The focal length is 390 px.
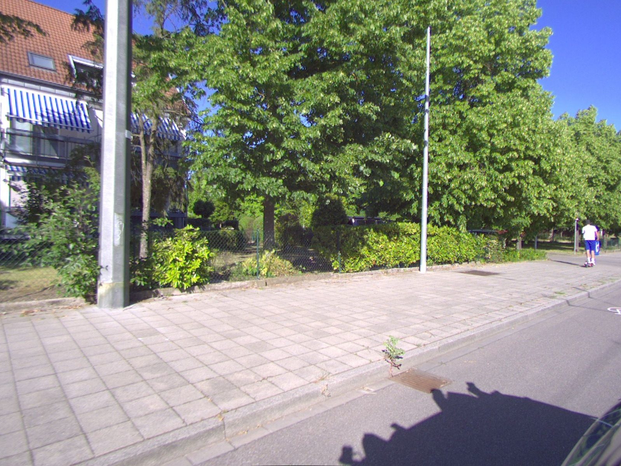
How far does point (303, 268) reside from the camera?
10.8 metres

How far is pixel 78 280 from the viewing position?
591 centimetres

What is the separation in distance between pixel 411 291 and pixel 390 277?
2005 millimetres

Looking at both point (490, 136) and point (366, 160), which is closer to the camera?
point (366, 160)

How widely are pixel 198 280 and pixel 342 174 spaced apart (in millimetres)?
3513

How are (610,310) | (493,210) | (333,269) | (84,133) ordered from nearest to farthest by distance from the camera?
1. (610,310)
2. (333,269)
3. (493,210)
4. (84,133)

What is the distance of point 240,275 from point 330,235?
273 cm

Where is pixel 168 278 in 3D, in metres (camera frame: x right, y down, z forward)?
(-2.58, 0.80, 6.91)

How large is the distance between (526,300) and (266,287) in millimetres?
5176

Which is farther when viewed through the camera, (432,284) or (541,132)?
(541,132)

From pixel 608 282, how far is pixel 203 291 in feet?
34.9

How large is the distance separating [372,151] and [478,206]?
7.33 meters

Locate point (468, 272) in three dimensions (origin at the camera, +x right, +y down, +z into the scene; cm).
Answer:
(472, 114, 1171)

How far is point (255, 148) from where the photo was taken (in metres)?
8.12

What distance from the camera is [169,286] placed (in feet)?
23.9

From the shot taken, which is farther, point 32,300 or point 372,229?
point 372,229

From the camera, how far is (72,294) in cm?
604

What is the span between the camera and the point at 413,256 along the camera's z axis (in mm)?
11953

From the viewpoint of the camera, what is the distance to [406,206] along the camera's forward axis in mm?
13709

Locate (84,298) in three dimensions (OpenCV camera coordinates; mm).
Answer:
(-3571, 995, 5984)

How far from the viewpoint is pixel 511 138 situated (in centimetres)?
1262

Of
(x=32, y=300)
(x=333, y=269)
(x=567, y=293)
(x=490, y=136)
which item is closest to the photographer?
(x=32, y=300)

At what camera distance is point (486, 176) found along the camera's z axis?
46.0 feet
